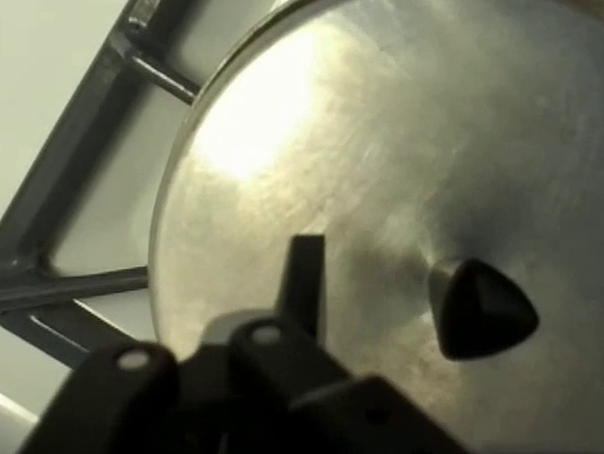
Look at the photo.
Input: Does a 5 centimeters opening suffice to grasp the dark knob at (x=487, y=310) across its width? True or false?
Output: true
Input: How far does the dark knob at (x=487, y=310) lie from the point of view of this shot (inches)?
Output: 6.8 inches or so.
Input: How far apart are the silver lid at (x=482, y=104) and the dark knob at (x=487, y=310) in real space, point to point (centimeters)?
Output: Straight line: 5.4 centimeters.
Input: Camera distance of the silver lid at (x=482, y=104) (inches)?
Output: Maybe 7.8 inches.
